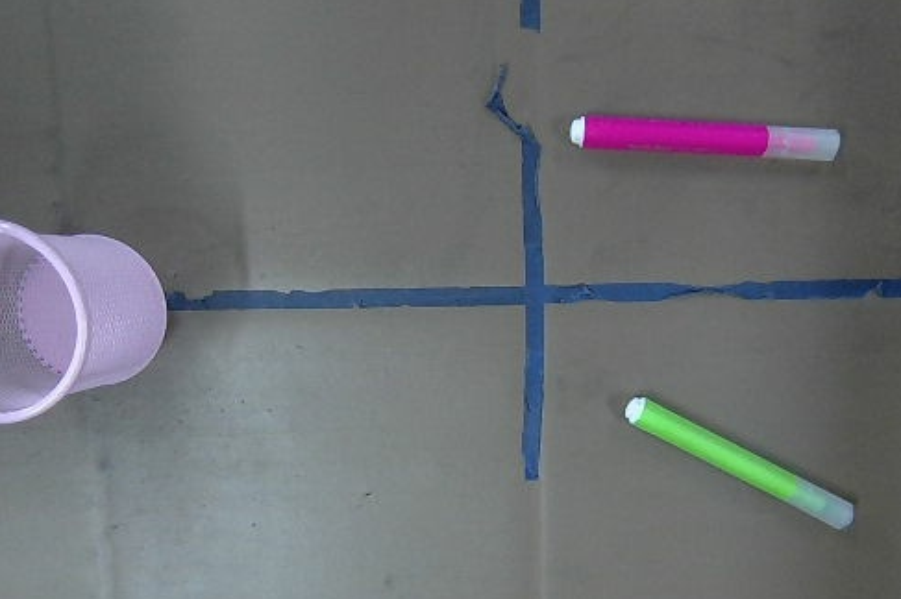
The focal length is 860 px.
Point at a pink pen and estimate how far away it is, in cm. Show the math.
Location: (600, 134)
Endpoints: (570, 130), (838, 144)
Apparent size = √((838 − 570)² + (144 − 130)²) = 268 px
Physical size ≈ 13.5 cm
Depth = focal length × physical size ÷ apparent size = 860 × 13.5 ÷ 268 = 43.3 cm
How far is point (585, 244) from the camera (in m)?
0.452
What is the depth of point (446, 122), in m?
0.446
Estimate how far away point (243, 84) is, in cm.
44.6
